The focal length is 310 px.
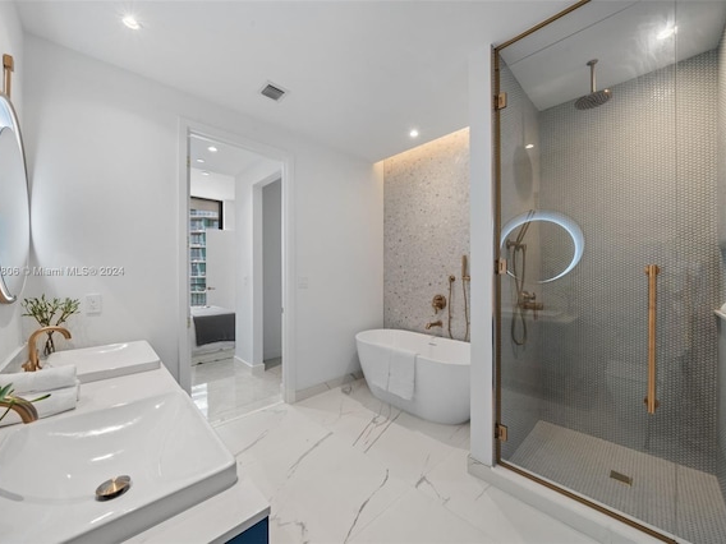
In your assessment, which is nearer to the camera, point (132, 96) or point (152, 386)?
point (152, 386)

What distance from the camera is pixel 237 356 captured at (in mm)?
4246

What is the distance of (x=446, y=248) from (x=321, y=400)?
6.33 ft

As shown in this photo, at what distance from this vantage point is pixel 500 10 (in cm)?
153

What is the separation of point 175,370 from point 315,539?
141 cm

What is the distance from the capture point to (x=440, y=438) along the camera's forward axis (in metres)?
2.28

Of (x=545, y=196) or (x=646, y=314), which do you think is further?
(x=545, y=196)

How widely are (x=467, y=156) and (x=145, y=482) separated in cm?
314

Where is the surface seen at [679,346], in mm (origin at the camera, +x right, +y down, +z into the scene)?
(1514, 357, 1436)

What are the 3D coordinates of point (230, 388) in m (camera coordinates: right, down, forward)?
(-1.39, 1.23, 3.28)

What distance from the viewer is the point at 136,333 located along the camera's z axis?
2.01m

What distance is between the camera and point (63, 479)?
0.82 metres

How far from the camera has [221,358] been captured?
4373 millimetres

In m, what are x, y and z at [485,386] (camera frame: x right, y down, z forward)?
(0.73, 0.68, 1.82)

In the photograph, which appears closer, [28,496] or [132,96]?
[28,496]

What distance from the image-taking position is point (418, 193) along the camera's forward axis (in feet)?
11.0

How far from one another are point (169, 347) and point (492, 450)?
2186mm

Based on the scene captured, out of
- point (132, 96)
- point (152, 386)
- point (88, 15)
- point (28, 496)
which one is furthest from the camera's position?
point (132, 96)

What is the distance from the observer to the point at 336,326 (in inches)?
127

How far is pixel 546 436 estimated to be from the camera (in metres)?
1.79

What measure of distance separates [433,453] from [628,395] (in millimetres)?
1198

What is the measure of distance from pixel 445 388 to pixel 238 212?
136 inches

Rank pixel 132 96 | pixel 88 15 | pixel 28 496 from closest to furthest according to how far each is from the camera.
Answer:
pixel 28 496 < pixel 88 15 < pixel 132 96
